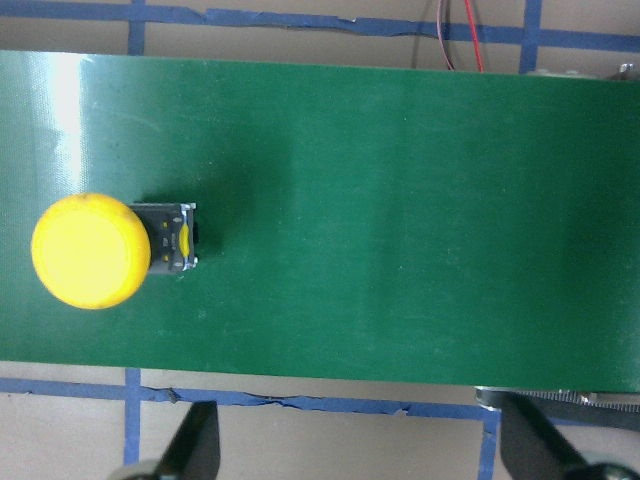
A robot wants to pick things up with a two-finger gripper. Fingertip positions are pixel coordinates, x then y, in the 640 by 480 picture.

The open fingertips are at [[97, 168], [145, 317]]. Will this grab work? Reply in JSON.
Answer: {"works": true}

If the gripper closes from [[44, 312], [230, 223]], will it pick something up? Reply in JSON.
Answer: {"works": true}

